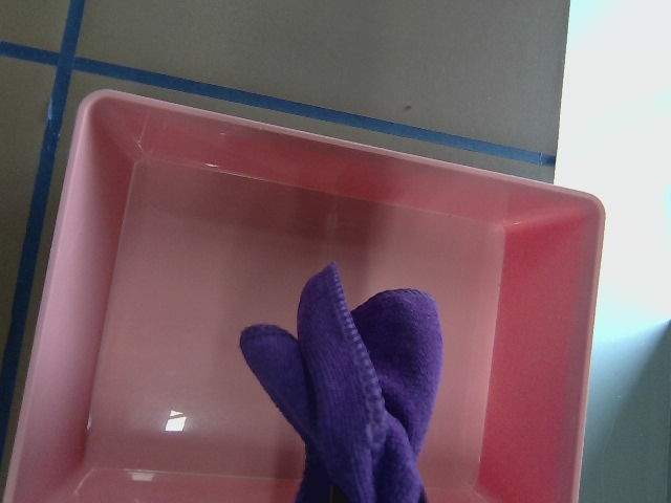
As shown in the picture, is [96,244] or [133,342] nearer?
[96,244]

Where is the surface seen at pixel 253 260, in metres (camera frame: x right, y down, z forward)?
(-0.063, 0.008, 0.366)

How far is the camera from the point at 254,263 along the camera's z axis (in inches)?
14.41

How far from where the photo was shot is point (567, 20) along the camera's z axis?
0.441 metres

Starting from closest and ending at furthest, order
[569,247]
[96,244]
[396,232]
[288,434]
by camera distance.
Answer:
1. [96,244]
2. [569,247]
3. [288,434]
4. [396,232]

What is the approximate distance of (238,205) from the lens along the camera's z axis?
36.6 cm

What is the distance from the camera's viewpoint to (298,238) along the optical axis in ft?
1.229

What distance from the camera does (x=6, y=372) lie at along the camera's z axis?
1.079 ft

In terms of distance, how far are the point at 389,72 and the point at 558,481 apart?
32.7cm

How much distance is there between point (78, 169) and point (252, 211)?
136 mm

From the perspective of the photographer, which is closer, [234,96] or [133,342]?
[133,342]

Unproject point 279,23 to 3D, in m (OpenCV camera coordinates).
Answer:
(-0.045, -0.179, 0.384)

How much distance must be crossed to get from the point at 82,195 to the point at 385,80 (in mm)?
251

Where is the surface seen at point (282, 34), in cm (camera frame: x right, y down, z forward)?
(-4.3, -17.1, 38.4)

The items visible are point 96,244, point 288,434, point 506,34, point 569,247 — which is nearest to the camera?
point 96,244

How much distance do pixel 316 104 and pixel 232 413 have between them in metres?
0.246

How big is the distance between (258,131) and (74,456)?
0.809 ft

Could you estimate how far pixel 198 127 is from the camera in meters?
0.284

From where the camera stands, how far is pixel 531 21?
43.2 cm

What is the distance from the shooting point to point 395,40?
404mm

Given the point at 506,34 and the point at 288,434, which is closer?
the point at 288,434

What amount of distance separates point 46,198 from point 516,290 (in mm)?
358

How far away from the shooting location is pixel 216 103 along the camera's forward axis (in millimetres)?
370
